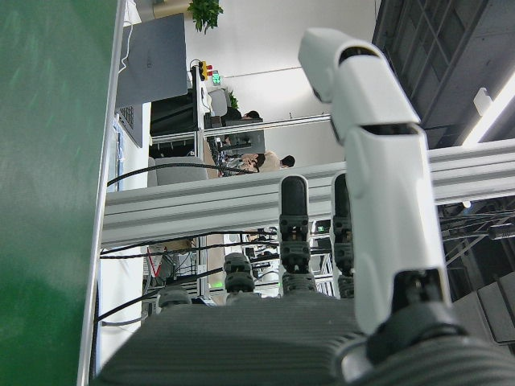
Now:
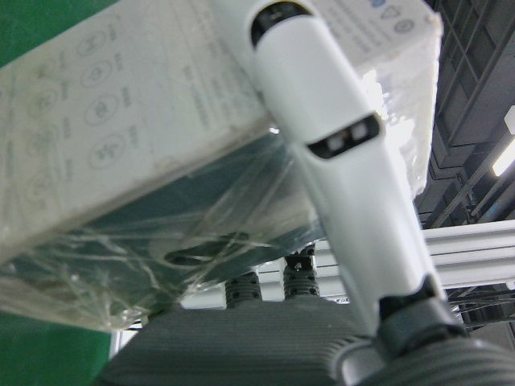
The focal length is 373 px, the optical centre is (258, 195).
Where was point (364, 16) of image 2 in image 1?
out of view
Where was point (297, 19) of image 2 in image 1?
moved
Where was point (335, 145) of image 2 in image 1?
moved
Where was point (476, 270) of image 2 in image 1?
[439, 189]
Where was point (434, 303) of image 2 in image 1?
on the gripper
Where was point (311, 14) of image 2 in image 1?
moved
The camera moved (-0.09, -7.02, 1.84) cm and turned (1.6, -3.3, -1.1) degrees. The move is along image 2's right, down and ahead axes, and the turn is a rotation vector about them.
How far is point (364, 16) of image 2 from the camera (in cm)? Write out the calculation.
In image 1: out of view, so can't triangulate
Estimated depth ≈ 10.8 cm
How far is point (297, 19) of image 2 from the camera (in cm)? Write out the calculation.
In image 1: it moved, so can't triangulate
Estimated depth ≈ 10.1 cm
